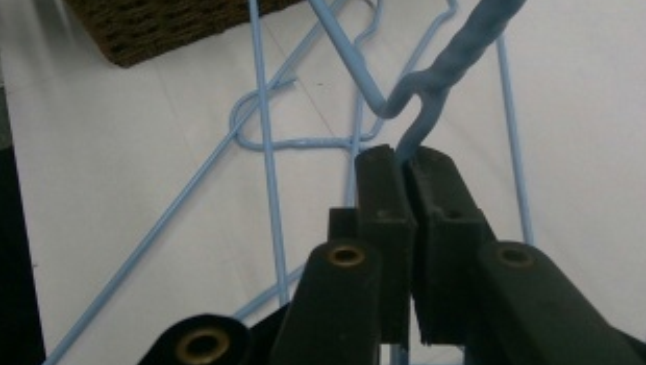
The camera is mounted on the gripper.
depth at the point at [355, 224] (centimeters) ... 9
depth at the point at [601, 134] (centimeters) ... 30
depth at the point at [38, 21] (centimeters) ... 38
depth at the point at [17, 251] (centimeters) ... 38
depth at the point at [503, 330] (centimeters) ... 6
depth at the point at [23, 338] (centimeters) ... 35
